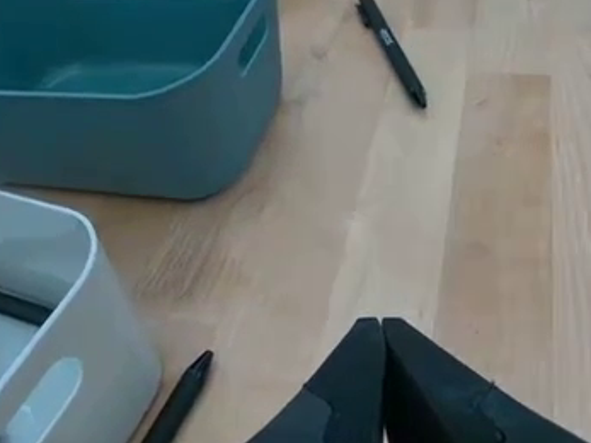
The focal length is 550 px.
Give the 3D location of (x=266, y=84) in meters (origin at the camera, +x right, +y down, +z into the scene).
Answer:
(-0.015, -0.076, 0.313)

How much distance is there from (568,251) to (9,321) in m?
0.260

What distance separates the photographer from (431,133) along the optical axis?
0.303 meters

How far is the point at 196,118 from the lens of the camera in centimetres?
25.3

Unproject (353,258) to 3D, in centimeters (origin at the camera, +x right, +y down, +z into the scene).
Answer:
(2.7, 1.7, 25.6)

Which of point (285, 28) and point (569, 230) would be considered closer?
point (569, 230)

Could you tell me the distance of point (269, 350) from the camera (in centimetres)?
23.1

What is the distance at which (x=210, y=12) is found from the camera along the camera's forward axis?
13.82 inches

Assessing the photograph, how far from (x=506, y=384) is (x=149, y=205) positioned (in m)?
0.203

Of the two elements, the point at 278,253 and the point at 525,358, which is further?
the point at 278,253

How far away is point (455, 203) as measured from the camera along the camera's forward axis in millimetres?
266

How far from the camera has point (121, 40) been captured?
38.5cm

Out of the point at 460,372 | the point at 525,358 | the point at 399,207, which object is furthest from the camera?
the point at 399,207

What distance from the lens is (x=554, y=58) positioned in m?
0.327

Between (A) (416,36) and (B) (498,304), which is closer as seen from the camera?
(B) (498,304)

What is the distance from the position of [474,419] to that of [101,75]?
1.281ft

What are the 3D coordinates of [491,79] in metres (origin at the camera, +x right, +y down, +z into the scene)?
(0.117, -0.085, 0.325)

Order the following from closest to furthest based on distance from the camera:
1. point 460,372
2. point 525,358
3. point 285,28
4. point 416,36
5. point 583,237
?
point 460,372, point 525,358, point 583,237, point 416,36, point 285,28

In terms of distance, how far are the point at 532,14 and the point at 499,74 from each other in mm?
71

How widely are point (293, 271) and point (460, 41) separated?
7.96 inches

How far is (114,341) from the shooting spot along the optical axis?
0.193 m

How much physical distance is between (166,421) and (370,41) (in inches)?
10.84

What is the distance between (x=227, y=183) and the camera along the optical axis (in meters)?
0.297
